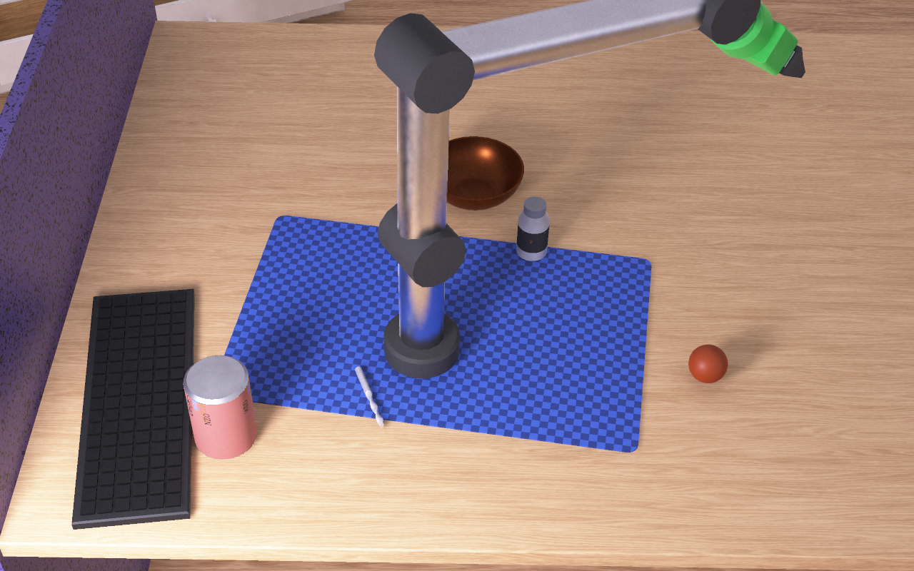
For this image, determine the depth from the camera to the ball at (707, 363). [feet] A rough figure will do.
Around 5 ft.
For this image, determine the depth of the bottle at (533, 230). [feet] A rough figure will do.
Around 6 ft.
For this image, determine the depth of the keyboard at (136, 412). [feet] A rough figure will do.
Around 5 ft.
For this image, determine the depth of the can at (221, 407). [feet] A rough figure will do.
Around 5 ft.
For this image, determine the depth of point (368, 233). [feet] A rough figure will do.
Around 6 ft.
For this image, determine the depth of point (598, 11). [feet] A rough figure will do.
Around 5 ft.
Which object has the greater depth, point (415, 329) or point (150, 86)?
Point (150, 86).
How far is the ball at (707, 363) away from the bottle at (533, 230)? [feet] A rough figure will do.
Around 1 ft.
